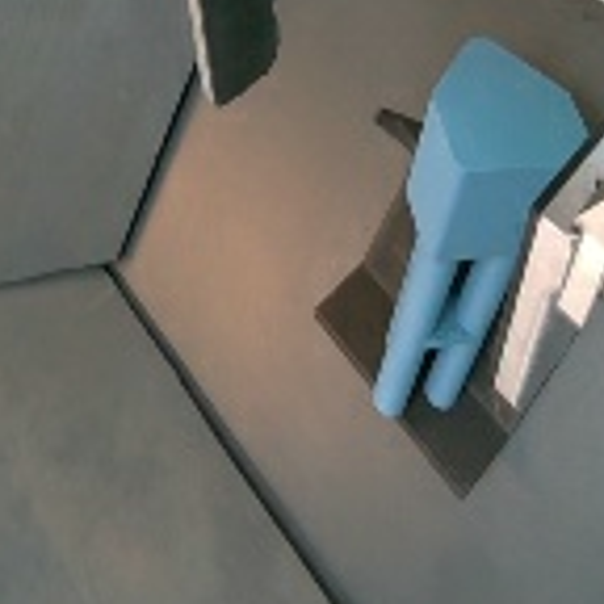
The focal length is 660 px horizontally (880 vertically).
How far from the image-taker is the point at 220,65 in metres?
0.16

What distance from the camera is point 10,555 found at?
1.479 ft

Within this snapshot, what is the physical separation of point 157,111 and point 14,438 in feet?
0.68

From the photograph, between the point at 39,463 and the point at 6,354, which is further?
the point at 6,354

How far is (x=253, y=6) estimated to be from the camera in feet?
0.51

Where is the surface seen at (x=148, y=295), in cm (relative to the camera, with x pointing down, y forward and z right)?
(-0.4, 51.9, -11.9)

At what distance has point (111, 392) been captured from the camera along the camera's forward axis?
49.5 centimetres

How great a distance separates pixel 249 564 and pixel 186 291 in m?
0.16

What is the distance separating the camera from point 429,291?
0.29 m

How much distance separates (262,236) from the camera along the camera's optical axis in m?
0.46

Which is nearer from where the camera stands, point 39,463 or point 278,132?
point 278,132

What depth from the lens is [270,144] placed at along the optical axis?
17.71 inches

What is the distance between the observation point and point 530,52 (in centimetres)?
35.5

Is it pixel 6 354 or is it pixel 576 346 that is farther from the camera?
pixel 6 354

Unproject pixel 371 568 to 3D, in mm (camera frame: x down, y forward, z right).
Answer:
(131, 425, 46)

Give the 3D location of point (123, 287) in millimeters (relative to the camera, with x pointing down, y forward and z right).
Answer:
(-9, 540, -144)

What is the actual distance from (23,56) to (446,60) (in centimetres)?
29.1

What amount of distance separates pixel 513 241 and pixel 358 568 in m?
0.23

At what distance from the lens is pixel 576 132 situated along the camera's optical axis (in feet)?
0.84

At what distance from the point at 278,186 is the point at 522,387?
0.34 metres

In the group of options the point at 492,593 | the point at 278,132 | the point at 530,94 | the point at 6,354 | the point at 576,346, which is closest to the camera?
the point at 530,94

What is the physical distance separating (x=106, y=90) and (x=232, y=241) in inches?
4.75

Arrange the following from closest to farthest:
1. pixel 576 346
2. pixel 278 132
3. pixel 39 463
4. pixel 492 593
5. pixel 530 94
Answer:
pixel 530 94, pixel 576 346, pixel 492 593, pixel 278 132, pixel 39 463
